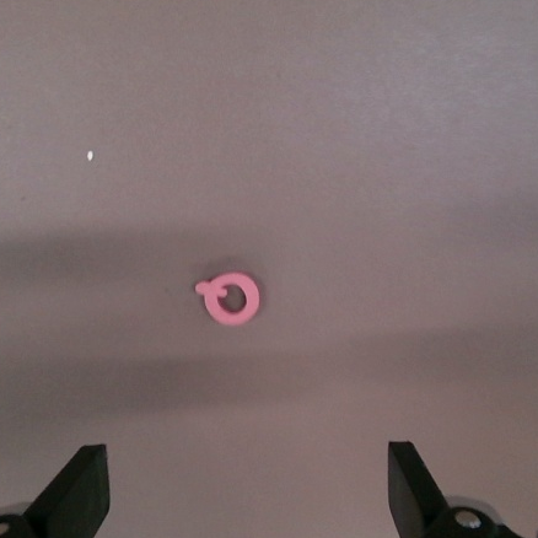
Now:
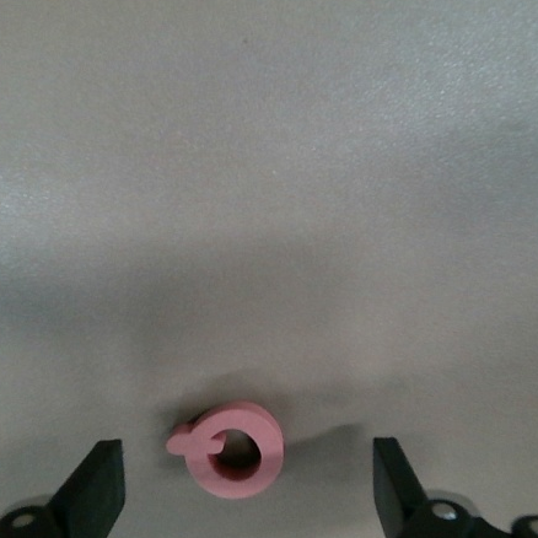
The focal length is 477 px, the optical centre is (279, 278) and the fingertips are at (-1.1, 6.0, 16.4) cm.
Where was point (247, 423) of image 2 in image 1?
[242, 281]
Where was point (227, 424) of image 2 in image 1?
[231, 280]
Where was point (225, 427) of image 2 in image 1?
[229, 282]
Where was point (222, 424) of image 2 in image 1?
[228, 280]
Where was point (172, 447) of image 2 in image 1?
[198, 288]
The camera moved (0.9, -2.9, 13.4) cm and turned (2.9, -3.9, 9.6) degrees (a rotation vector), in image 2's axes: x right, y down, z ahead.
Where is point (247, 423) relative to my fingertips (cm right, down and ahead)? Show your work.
In image 1: (242, 281)
Lens distortion: small
Without the rotation = (242, 281) rotated by (-2.9, 3.9, -9.6) degrees = (277, 308)
Disparity in y = 308 − 423 = -115 px
Pixels from centre = 308 − 278 = 30 px
Depth = (focal length × move down − pixels from centre × move ahead) ÷ disparity = (477 × (-2.9) − 30 × 13.4) ÷ (-115) = (-1383.3 − 402) ÷ (-115) = -1785.3 ÷ (-115) = 15.5 cm
Right of the camera = (x − centre x) × depth ÷ focal length = (247 − 279) × 15.5 ÷ 477 = -1.0 cm
Down from the camera = (y − centre y) × depth ÷ focal length = (423 − 278) × 15.5 ÷ 477 = 4.7 cm
Offset = (right, down, depth) − fingertips = (-1.0, 4.7, 15.5) − (-1.1, 6.0, 16.4) = (0.1, -1.3, -0.9) cm
Between the fingers? maybe
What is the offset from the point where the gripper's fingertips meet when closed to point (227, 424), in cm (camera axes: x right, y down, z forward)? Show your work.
In image 1: (231, 280)
Lens distortion: small
Without the rotation = (231, 280) rotated by (-2.9, 3.9, -9.6) degrees = (266, 309)
Disparity in y = 309 − 424 = -115 px
Pixels from centre = 309 − 278 = 31 px
Depth = (focal length × move down − pixels from centre × move ahead) ÷ disparity = (477 × (-2.9) − 31 × 13.4) ÷ (-115) = (-1383.3 − 415.4) ÷ (-115) = -1798.7 ÷ (-115) = 15.6 cm
Right of the camera = (x − centre x) × depth ÷ focal length = (227 − 279) × 15.6 ÷ 477 = -1.7 cm
Down from the camera = (y − centre y) × depth ÷ focal length = (424 − 278) × 15.6 ÷ 477 = 4.8 cm
Offset = (right, down, depth) − fingertips = (-1.7, 4.8, 15.6) − (-1.1, 6.0, 16.4) = (-0.6, -1.2, -0.8) cm
Between the fingers? maybe
